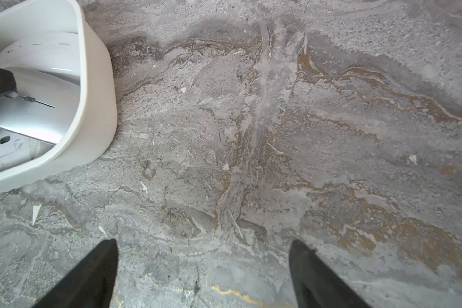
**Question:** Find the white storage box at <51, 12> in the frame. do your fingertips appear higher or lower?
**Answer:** lower

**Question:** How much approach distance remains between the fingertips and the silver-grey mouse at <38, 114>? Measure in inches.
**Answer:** 5

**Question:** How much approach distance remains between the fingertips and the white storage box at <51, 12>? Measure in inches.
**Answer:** 7

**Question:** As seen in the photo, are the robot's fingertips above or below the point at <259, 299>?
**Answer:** above

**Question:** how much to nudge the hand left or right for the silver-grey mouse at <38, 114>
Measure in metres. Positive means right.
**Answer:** -0.15

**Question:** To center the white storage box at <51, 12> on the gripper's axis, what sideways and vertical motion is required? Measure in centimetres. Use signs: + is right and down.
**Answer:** (-16, -9)

